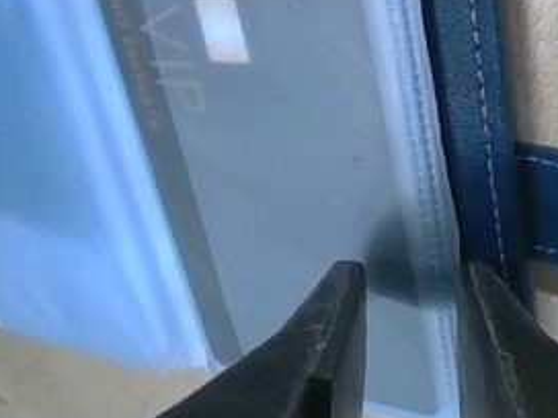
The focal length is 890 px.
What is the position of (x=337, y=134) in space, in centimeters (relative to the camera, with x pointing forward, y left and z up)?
(14.6, -1.0, 1.2)

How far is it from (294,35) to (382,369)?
0.067m

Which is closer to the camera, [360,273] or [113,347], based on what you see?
[360,273]

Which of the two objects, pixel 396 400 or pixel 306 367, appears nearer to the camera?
pixel 306 367

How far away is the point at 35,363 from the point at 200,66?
5.25 inches

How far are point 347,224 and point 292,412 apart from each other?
0.073 meters

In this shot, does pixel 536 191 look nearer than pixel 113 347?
Yes

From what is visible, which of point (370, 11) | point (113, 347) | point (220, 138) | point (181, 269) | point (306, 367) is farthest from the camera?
point (113, 347)

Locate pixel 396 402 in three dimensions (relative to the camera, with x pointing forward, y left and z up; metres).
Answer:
(0.173, -0.023, -0.038)

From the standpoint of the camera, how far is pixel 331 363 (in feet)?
0.322

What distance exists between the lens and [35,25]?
0.560 ft

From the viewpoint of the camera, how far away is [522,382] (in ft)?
0.294

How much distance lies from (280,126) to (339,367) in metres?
0.060

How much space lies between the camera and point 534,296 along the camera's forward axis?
5.74 inches

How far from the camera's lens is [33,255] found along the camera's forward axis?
0.691 feet

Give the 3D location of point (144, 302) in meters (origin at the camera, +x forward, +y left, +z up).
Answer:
(0.198, 0.028, -0.020)

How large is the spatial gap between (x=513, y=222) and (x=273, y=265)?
5.1 centimetres

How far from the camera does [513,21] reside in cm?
12.7

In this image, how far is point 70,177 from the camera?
18.9 cm

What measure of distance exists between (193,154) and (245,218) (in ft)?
0.049

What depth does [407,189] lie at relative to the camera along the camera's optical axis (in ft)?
0.470

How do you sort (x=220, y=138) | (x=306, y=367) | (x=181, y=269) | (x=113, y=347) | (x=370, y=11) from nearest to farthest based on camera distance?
(x=306, y=367), (x=370, y=11), (x=220, y=138), (x=181, y=269), (x=113, y=347)

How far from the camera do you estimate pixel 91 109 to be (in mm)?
175
